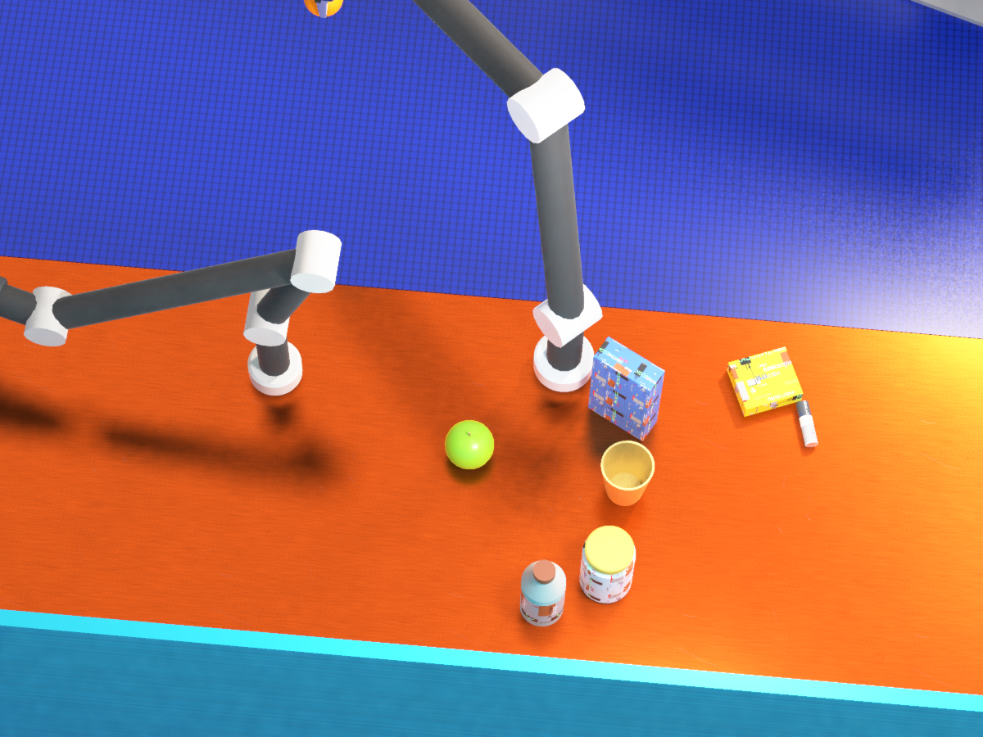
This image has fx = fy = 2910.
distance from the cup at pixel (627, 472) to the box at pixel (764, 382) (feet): 0.8
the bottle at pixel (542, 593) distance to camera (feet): 12.8
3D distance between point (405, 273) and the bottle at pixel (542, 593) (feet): 3.8
